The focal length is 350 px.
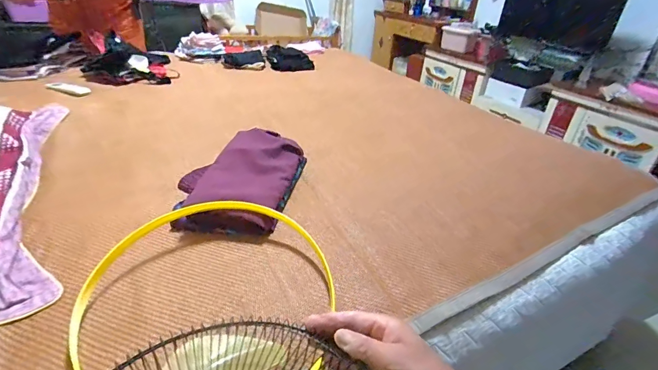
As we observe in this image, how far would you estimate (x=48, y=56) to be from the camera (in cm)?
121.1

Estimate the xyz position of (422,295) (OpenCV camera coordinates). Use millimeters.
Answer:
(151, 178, 558)

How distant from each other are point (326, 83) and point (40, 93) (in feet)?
2.91

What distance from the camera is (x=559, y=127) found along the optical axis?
1.96 meters

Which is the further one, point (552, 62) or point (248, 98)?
point (552, 62)

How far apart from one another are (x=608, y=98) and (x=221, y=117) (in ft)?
6.00

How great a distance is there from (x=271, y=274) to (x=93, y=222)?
0.37 m

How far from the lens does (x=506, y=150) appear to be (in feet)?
4.35

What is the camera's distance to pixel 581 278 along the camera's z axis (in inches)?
26.91

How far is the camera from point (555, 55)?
1.93m

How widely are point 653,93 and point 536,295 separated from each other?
1.81m

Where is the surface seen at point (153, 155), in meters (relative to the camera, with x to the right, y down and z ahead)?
(-0.440, -0.076, 0.890)

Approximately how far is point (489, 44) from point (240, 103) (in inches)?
79.21

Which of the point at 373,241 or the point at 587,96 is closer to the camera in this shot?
the point at 373,241

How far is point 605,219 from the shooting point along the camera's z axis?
1.15m

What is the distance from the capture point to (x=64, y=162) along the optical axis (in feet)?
2.65

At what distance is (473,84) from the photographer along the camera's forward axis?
2341mm

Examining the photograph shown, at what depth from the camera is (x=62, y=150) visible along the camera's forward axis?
0.84 m

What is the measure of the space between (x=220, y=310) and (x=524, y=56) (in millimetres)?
2381

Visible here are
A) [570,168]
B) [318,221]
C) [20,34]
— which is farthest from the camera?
[20,34]

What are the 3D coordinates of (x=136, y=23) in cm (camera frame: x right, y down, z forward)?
(-84.5, -70.9, 154.2)

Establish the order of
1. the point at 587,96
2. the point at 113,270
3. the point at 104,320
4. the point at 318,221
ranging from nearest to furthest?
1. the point at 104,320
2. the point at 113,270
3. the point at 318,221
4. the point at 587,96

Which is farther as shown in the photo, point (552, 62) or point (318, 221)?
point (552, 62)
